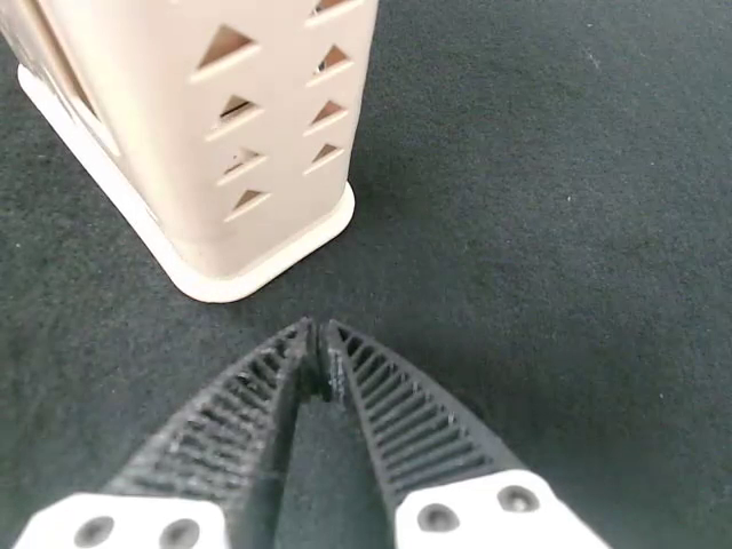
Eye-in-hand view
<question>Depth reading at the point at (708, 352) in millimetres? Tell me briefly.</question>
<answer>Approximately 178 millimeters.</answer>
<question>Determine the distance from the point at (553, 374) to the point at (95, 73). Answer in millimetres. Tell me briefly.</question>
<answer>The distance is about 150 millimeters.</answer>
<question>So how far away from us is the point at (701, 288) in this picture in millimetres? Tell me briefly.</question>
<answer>Maybe 189 millimeters.</answer>
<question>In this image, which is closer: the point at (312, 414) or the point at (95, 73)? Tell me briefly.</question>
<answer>The point at (95, 73) is nearer.</answer>
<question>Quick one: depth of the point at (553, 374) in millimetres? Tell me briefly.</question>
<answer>It's about 168 millimeters away.</answer>
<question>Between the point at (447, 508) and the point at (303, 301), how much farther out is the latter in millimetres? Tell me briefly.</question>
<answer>That's about 92 millimeters.</answer>
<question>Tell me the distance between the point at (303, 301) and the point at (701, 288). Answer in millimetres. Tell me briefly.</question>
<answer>About 144 millimeters.</answer>
